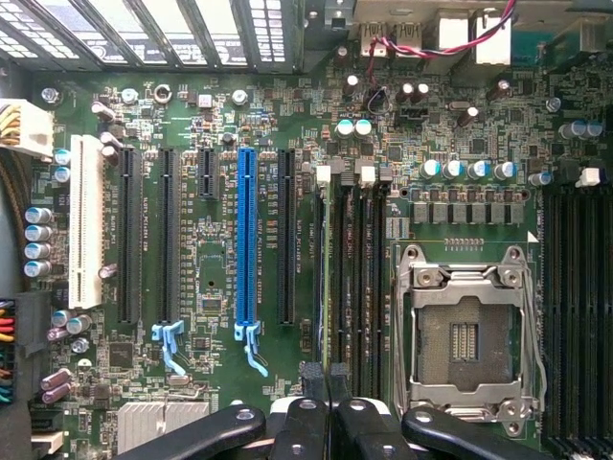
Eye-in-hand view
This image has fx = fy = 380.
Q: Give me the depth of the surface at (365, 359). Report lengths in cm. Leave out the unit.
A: 20.0
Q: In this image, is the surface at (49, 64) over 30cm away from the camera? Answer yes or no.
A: no
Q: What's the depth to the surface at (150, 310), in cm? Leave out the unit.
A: 20.1
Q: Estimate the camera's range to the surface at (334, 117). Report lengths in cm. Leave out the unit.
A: 20.5
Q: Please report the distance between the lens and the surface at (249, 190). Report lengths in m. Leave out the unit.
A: 0.195
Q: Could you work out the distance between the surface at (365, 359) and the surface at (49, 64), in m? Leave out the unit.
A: 0.227
